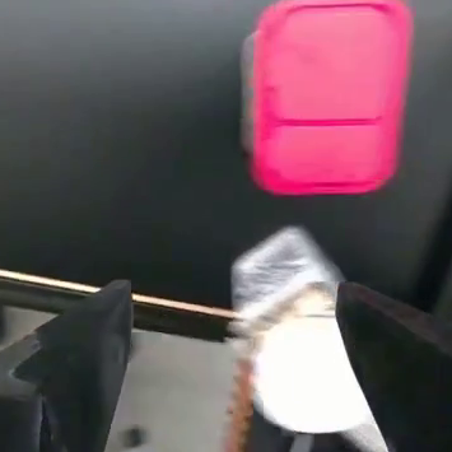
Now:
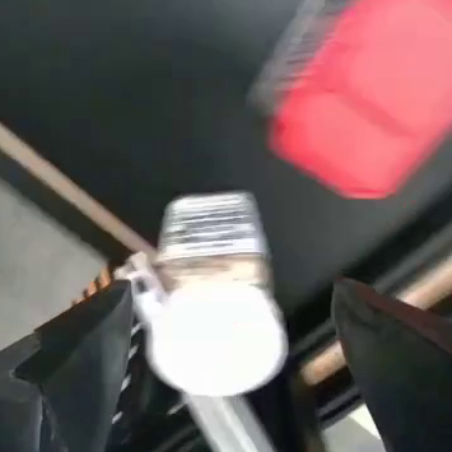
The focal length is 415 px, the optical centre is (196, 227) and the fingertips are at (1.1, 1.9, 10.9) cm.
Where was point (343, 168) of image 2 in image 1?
[334, 179]
